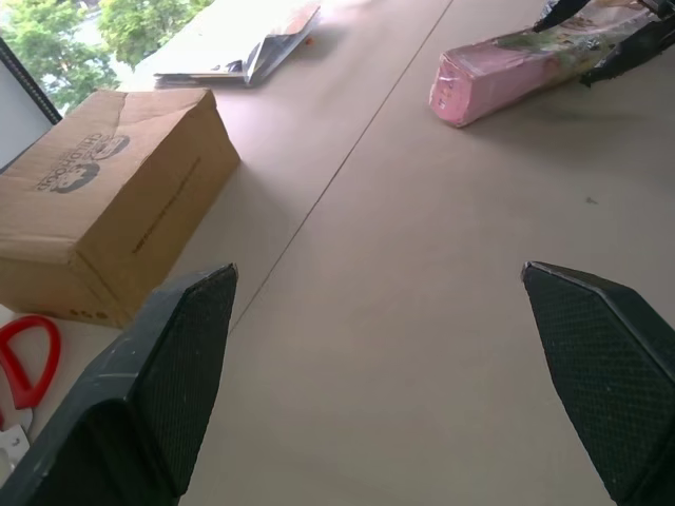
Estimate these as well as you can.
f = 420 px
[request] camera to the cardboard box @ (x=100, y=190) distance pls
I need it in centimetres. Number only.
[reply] 30.0
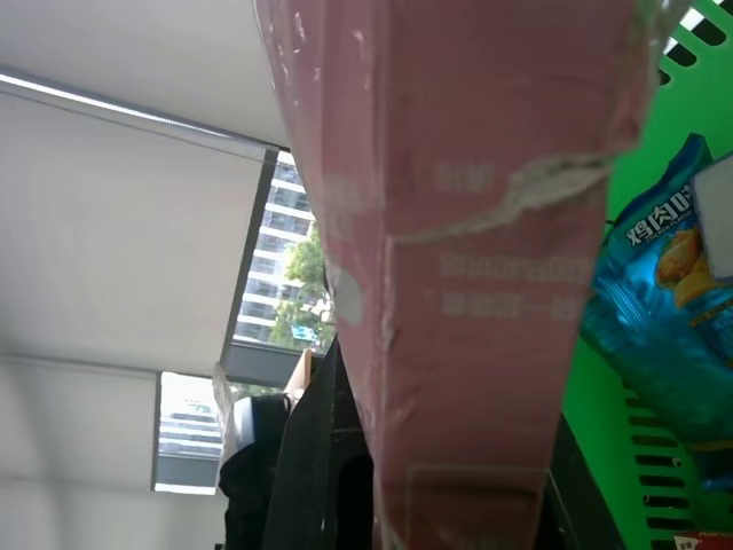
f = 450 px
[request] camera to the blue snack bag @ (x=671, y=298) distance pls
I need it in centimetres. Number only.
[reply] 23.0
